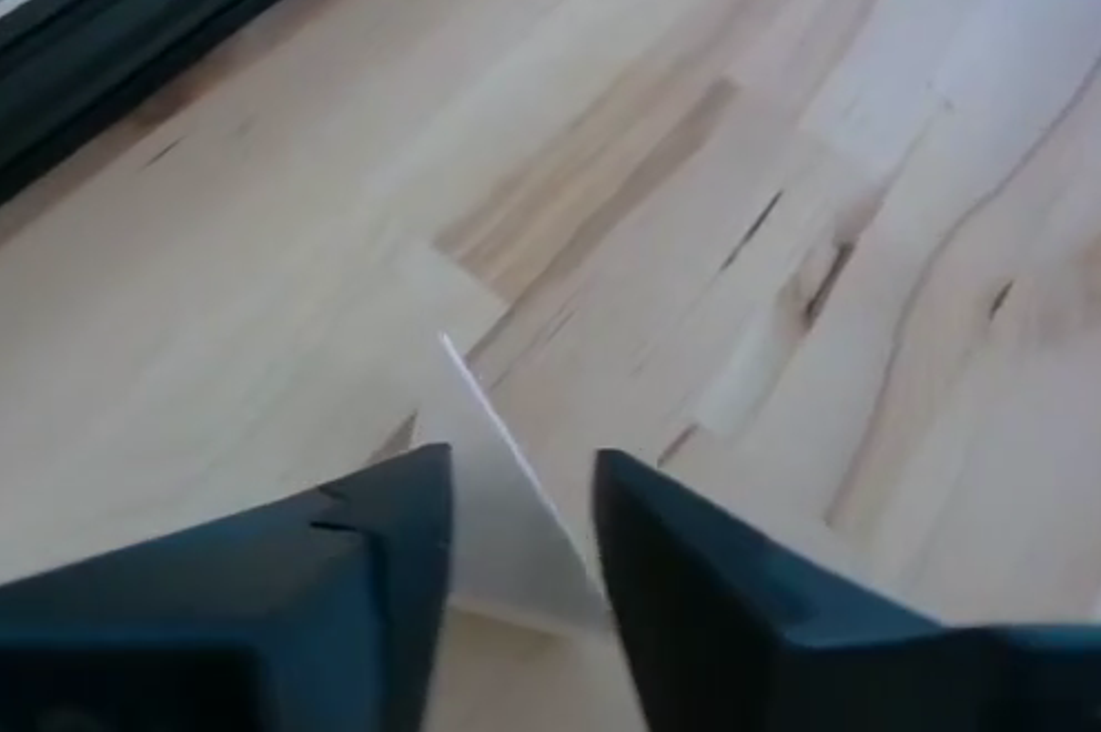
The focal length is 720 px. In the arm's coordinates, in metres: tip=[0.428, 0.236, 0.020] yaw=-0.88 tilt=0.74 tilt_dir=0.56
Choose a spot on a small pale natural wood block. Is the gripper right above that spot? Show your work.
Small pale natural wood block: at (498, 506)
Spot straight below the gripper: (487, 515)
Offset right in the image: about 0.002 m
Offset up in the image: about 0.001 m
Image right, in the arm's axes = (cos(yaw), sin(yaw)) = (cos(-0.88), sin(-0.88)) = (0.637, -0.771)
Image up, in the arm's axes = (-sin(yaw), cos(yaw)) = (0.771, 0.637)
Move = offset right * image right + offset up * image up = 0.002 * (0.637, -0.771) + 0.001 * (0.771, 0.637) = (0.002, -0.001) m
Target = tip + move = (0.428, 0.236) + (0.002, -0.001) = (0.430, 0.235) m
Distance to move = sqrt(0.002^2 + (-0.001)^2) = 0.002 m
Lined up (within 0.02 m)? 0.002 < 0.02, so yes
